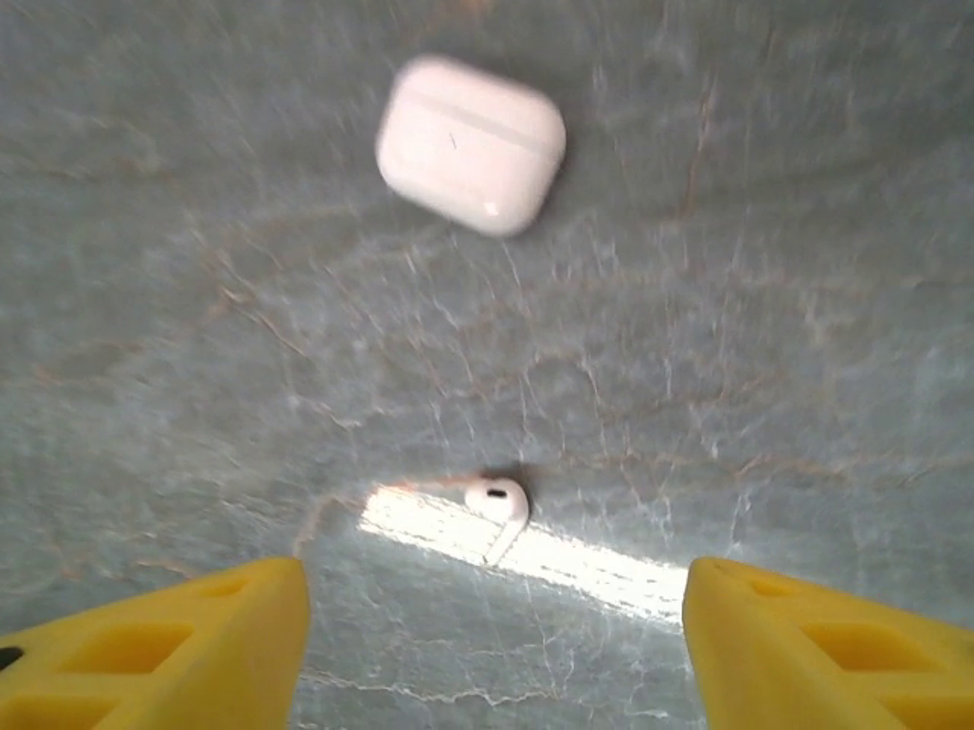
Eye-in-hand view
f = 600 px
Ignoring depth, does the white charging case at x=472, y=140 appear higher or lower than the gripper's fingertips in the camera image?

higher

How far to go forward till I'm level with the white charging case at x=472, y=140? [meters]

0.124

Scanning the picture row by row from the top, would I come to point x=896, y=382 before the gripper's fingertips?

yes

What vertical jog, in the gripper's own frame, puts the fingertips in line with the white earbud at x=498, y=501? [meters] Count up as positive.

-0.058

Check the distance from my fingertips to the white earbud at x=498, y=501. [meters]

0.108

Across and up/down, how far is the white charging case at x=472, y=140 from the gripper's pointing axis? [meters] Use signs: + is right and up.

(-0.007, 0.053)

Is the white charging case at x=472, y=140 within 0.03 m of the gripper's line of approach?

no

